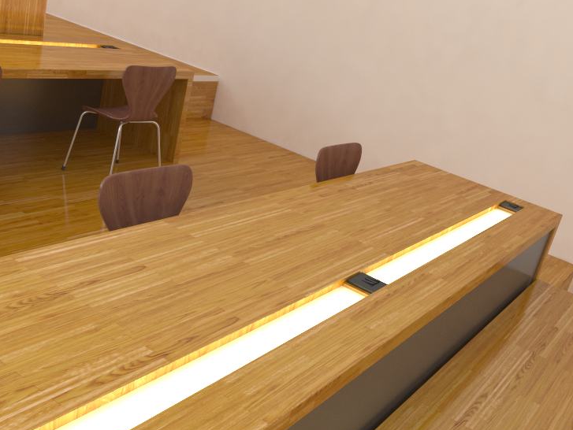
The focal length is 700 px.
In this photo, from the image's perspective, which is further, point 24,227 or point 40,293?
point 24,227

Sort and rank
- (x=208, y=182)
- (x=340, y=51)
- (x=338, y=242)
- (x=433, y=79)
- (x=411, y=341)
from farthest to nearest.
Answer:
1. (x=340, y=51)
2. (x=433, y=79)
3. (x=208, y=182)
4. (x=338, y=242)
5. (x=411, y=341)

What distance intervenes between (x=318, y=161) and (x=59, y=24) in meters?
4.45

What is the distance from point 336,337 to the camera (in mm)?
1584

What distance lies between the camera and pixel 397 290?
75.2 inches

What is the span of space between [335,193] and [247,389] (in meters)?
1.41

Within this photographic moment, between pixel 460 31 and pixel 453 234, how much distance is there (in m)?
2.55

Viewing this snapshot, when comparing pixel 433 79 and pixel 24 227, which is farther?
pixel 433 79

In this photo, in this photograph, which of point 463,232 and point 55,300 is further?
point 463,232

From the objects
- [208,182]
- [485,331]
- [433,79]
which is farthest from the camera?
[433,79]

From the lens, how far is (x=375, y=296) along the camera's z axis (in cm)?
184

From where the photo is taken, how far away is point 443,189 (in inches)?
121

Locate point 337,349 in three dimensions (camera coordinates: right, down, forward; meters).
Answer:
(0.11, 0.30, 1.53)

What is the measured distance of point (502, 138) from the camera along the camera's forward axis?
465 centimetres

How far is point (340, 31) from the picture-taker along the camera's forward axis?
5.18 m

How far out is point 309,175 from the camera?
16.5ft

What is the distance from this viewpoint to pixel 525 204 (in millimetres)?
3167

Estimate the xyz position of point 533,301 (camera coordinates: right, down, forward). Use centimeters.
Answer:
(105, 37, 293)

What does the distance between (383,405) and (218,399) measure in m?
0.73

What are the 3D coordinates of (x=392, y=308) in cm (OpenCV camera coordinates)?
(27, 24, 180)

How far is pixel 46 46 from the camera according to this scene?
402 centimetres

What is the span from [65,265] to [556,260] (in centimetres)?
367

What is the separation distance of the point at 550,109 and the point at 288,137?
2026 millimetres
